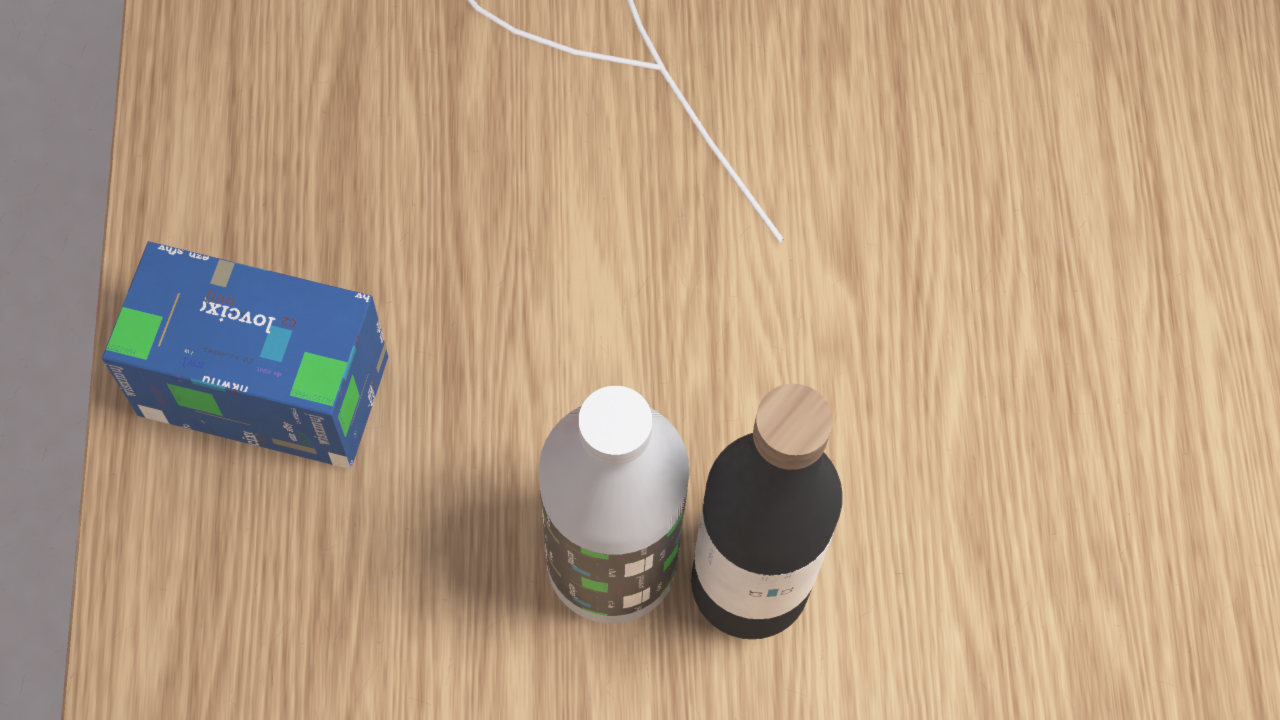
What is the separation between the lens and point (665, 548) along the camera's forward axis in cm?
86.6

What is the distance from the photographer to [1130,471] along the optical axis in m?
0.987

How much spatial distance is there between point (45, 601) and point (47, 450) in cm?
15.0

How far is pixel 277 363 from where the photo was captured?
36.00 inches

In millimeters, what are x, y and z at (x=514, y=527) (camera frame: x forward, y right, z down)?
(969, -64, 85)

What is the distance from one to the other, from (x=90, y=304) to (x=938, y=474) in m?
1.156

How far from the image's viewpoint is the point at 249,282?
3.052 ft

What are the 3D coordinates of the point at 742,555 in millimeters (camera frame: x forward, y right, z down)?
(827, 44, 85)

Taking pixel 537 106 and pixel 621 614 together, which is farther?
pixel 537 106

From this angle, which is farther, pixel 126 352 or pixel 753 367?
pixel 753 367

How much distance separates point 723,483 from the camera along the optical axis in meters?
0.815

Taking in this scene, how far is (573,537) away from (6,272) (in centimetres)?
124.4

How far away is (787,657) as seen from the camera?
0.946 meters

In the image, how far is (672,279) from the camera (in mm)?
1024

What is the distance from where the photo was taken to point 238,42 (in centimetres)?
107.4
